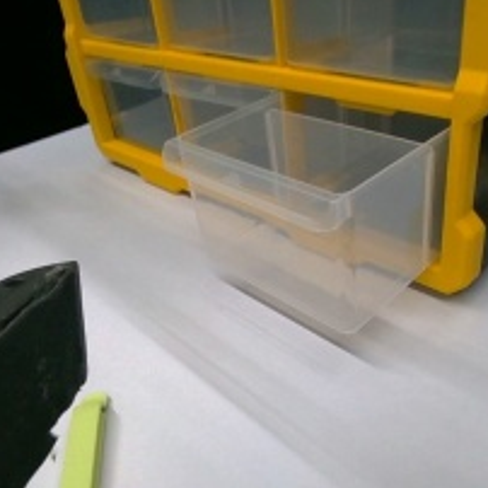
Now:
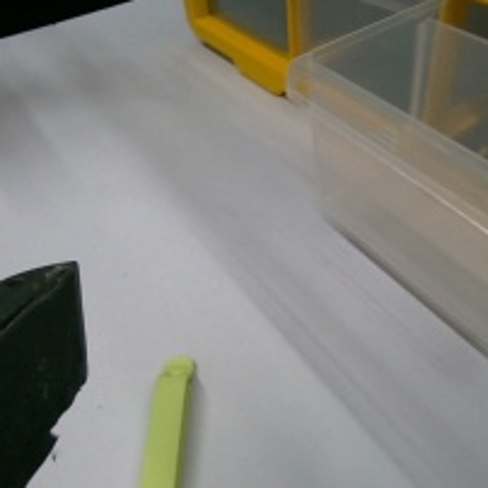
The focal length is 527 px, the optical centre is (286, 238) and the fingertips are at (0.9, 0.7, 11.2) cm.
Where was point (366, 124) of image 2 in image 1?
[221, 175]
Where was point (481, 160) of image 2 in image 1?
[300, 183]
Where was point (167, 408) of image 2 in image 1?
[83, 431]
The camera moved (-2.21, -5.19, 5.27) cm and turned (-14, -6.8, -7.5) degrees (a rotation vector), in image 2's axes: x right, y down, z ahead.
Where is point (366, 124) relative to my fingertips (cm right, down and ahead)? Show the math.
Same point in image 1: (221, 175)
Lens distortion: small
Without the rotation = (221, 175) rotated by (14, 6.8, 7.5) degrees = (300, 34)
Parallax in y = 34 − 124 = -90 px
Pixels from centre = 34 − 238 = -204 px
Depth = (focal length × move down − pixels from centre × move ahead) ÷ parallax = (527 × (-5.19) − (-204) × 5.27) ÷ (-90) = (-2735.13 − (-1075.08)) ÷ (-90) = -1660.05 ÷ (-90) = 18.4 cm
Right of the camera = (x − centre x) × depth ÷ focal length = (366 − 286) × 18.4 ÷ 527 = 2.8 cm
Down from the camera = (y − centre y) × depth ÷ focal length = (124 − 238) × 18.4 ÷ 527 = -4.0 cm
Offset = (right, down, depth) − fingertips = (2.8, -4.0, 18.4) − (0.9, 0.7, 11.2) = (1.9, -4.7, 7.2) cm
Would the fingertips close on that exact spot? no
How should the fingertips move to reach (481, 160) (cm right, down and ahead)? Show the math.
Same point in image 1: (300, 183)
Lens distortion: small
Without the rotation = (300, 183) rotated by (14, 6.8, 7.5) degrees = (382, 52)
Parallax in y = 52 − 160 = -108 px
Pixels from centre = 52 − 238 = -186 px
Depth = (focal length × move down − pixels from centre × move ahead) ÷ parallax = (527 × (-5.19) − (-186) × 5.27) ÷ (-108) = (-2735.13 − (-980.22)) ÷ (-108) = -1754.91 ÷ (-108) = 16.2 cm
Right of the camera = (x − centre x) × depth ÷ focal length = (481 − 286) × 16.2 ÷ 527 = 6.0 cm
Down from the camera = (y − centre y) × depth ÷ focal length = (160 − 238) × 16.2 ÷ 527 = -2.4 cm
Offset = (right, down, depth) − fingertips = (6.0, -2.4, 16.2) − (0.9, 0.7, 11.2) = (5.1, -3.1, 5.0) cm
Would the fingertips close on that exact spot? no
